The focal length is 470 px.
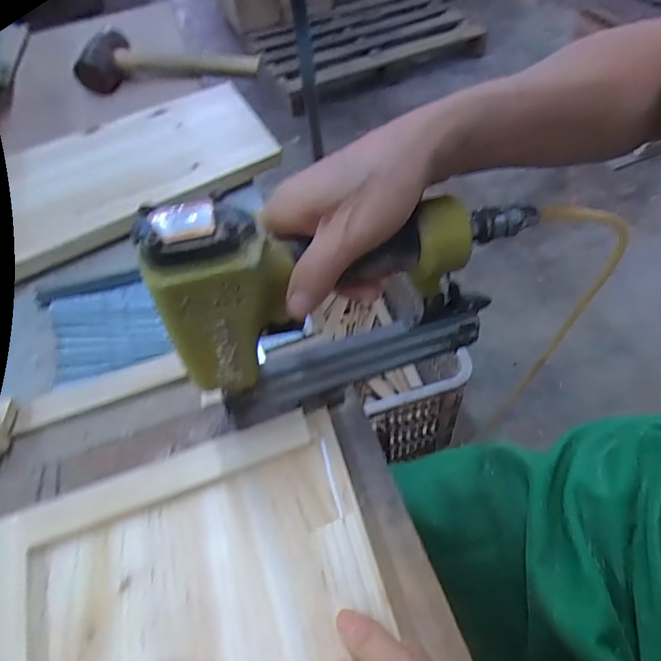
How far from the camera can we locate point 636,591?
1.070 ft

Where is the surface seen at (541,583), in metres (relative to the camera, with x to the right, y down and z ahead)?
(0.150, 0.179, 0.334)

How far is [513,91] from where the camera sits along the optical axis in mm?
274

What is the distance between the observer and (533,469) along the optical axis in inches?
15.48

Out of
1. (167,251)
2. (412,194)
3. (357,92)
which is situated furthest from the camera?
(357,92)

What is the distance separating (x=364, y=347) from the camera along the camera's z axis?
34.6 cm

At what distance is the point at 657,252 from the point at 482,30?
128.7 centimetres

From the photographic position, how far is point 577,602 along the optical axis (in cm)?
31.8

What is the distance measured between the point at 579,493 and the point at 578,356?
842mm

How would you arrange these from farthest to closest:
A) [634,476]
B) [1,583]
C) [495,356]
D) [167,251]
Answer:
[495,356] > [634,476] > [1,583] > [167,251]

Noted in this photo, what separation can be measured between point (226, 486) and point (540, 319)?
1164 mm

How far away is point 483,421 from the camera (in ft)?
3.455

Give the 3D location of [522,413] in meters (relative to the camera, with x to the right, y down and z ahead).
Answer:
(0.426, 0.183, 1.048)

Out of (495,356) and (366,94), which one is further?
(366,94)

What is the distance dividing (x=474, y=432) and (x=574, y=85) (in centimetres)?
86.4

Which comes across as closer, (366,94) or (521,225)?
(521,225)

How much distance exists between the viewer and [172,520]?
32.4 centimetres

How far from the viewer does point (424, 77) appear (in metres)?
1.976

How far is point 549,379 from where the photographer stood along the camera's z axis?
42.74 inches

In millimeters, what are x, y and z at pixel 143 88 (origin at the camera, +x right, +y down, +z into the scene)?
(-305, -395, 772)

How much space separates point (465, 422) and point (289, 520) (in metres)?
0.809

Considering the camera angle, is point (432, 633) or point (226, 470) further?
point (226, 470)

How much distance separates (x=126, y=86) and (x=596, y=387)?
1.116m
